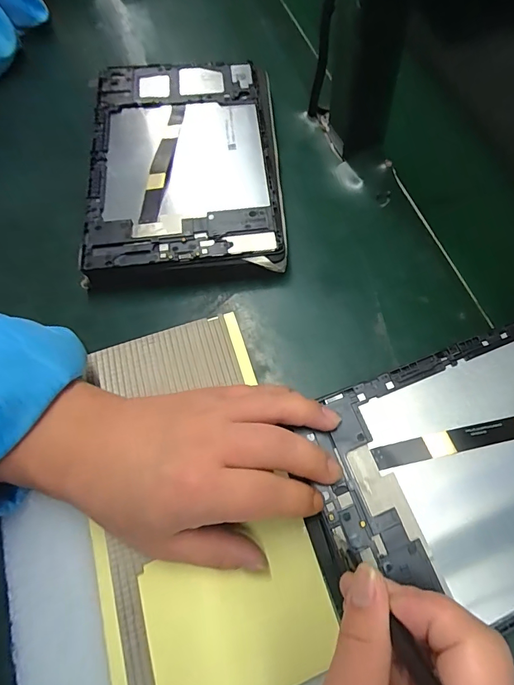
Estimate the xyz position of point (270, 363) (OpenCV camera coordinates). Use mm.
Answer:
(15, 16, 300)

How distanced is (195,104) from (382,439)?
0.35 meters

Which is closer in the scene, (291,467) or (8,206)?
(291,467)

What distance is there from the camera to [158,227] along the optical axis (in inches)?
12.87

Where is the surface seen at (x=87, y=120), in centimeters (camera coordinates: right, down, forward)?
(-14.6, -20.4, 39.5)

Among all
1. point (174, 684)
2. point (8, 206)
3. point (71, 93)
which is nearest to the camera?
point (174, 684)

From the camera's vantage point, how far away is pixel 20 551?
0.861ft

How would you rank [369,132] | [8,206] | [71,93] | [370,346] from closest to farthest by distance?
[370,346] < [369,132] < [71,93] < [8,206]

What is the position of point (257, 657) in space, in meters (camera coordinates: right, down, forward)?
(0.005, 0.175, 0.225)

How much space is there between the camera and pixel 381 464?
0.23m

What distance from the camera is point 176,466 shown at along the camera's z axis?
0.21m

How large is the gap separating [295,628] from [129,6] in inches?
25.39

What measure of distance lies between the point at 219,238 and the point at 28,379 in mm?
159

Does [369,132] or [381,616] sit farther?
[369,132]

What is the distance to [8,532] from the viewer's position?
266mm

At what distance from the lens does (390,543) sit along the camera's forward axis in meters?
0.21

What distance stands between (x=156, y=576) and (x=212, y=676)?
60 mm

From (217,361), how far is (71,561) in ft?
0.49

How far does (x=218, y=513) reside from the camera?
0.20 metres

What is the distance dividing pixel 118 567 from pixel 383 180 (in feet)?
1.18

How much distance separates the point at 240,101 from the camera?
382 millimetres

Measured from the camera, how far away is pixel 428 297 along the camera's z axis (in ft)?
1.00

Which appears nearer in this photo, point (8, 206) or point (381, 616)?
point (381, 616)
